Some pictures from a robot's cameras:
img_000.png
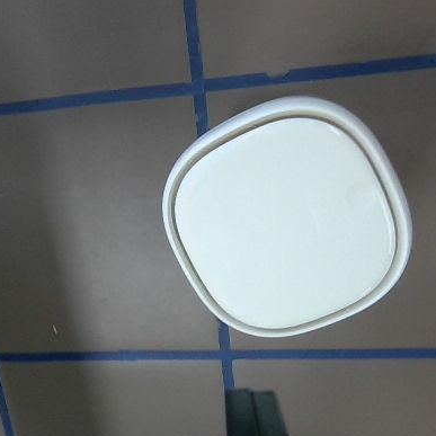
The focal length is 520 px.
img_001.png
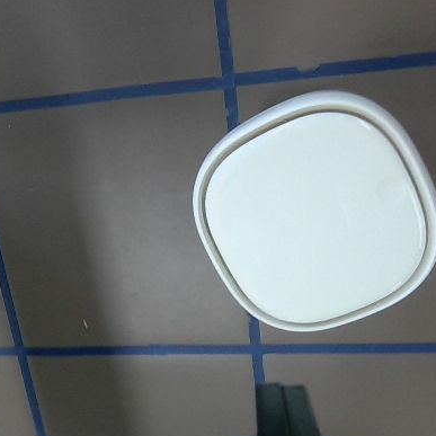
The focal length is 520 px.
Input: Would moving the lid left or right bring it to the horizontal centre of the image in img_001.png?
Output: left
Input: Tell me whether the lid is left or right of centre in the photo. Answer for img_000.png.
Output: right
